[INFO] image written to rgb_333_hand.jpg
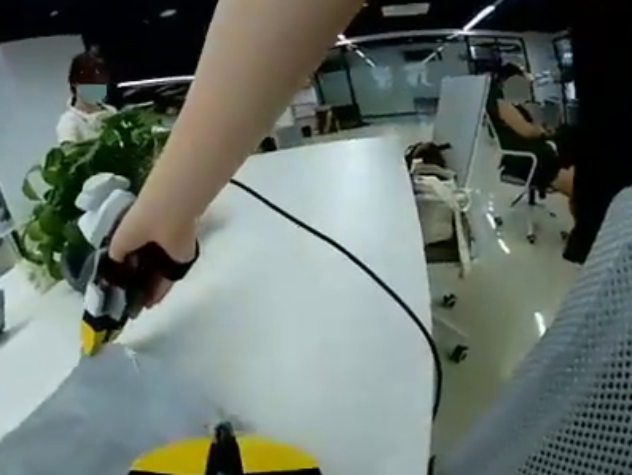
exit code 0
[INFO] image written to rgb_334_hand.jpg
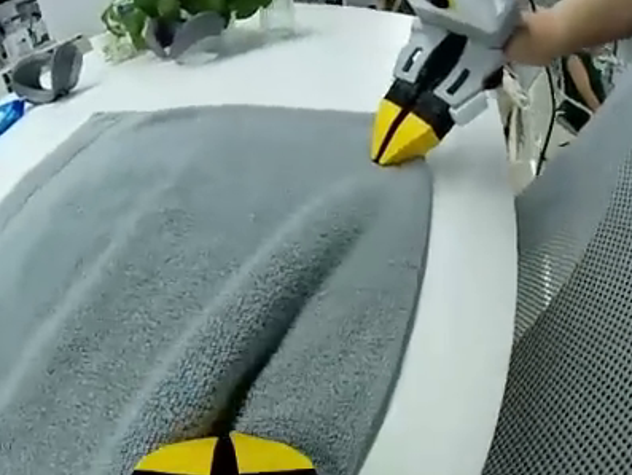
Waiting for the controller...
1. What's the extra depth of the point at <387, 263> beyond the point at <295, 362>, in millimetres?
44 millimeters
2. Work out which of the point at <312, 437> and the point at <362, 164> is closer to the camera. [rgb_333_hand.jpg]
The point at <312, 437>
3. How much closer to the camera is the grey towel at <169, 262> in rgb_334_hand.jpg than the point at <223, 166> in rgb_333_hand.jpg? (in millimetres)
80 millimeters
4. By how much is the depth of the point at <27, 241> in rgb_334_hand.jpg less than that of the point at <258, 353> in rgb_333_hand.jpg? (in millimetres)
134 millimeters
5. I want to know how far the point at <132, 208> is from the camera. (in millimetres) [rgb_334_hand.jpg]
195 millimeters
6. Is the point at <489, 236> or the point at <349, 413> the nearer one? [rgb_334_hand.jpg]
The point at <349, 413>
